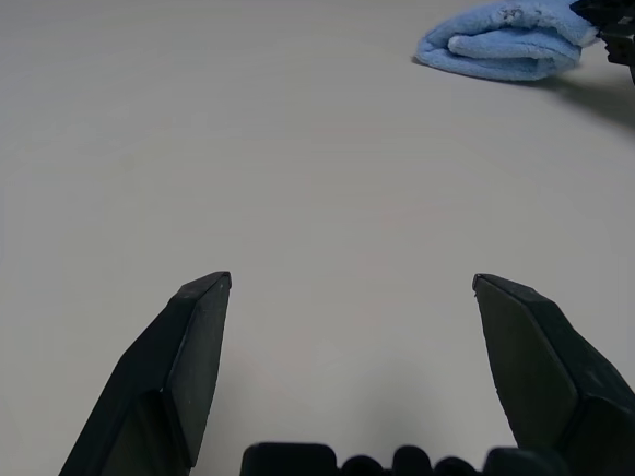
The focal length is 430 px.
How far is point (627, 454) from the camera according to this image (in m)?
0.07

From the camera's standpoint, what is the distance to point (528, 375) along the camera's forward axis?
9.0 centimetres

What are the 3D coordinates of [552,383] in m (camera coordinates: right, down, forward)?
(0.044, 0.027, 0.080)

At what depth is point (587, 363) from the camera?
0.08m

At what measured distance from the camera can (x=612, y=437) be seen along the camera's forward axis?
69 millimetres

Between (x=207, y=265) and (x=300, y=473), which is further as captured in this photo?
(x=207, y=265)

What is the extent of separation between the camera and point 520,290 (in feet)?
0.34

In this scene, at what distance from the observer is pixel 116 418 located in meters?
0.07

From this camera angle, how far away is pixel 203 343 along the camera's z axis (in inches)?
3.76

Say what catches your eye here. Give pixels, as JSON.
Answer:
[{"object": "towel", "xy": [507, 45]}]

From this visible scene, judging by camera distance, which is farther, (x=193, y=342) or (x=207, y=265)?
(x=207, y=265)

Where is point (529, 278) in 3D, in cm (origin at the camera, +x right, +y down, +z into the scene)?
(12.3, 2.4, 25.0)

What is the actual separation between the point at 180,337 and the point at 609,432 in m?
0.08

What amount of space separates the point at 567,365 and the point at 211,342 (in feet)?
0.24

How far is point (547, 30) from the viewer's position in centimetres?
41.8

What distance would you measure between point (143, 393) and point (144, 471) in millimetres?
13

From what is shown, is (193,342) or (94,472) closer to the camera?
(94,472)

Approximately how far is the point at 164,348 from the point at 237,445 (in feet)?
0.40
